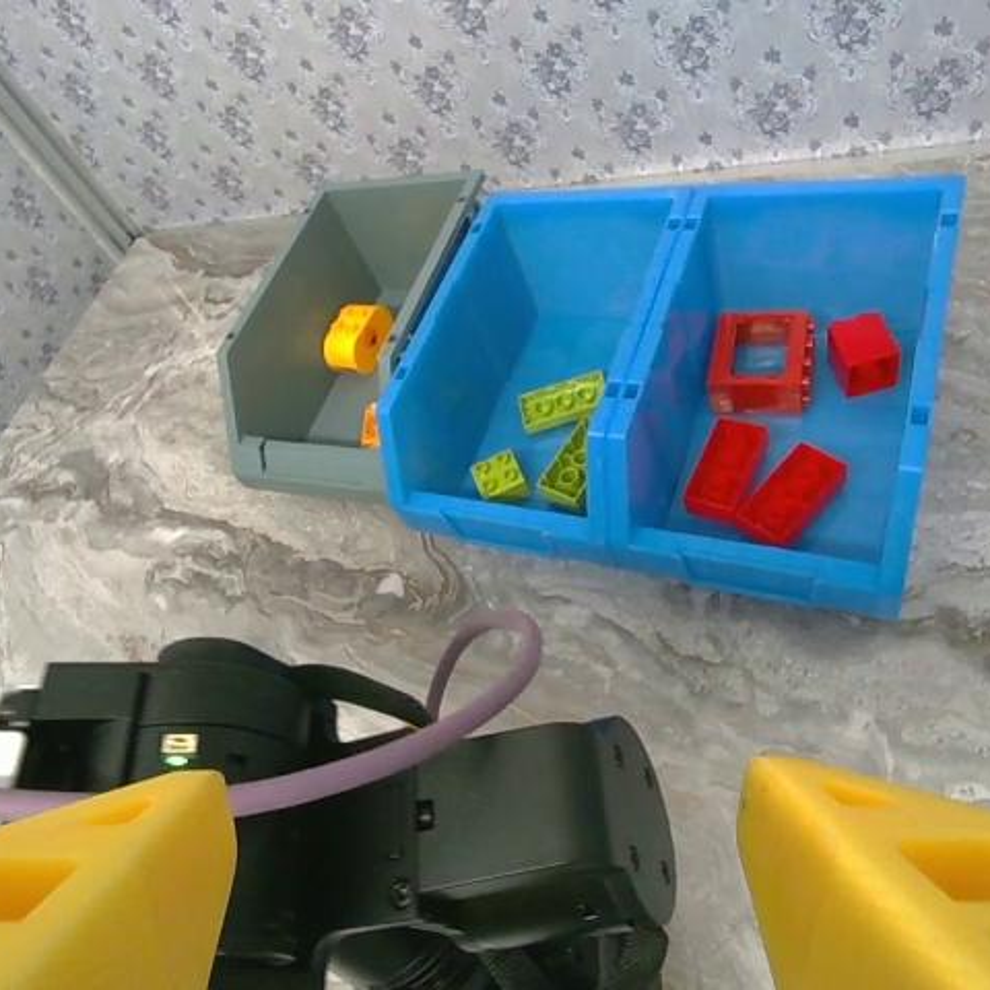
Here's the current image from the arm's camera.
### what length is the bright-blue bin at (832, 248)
248 millimeters

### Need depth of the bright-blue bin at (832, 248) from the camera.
500 millimeters

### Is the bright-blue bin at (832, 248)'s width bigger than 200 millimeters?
no

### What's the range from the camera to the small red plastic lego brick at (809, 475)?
474 millimeters

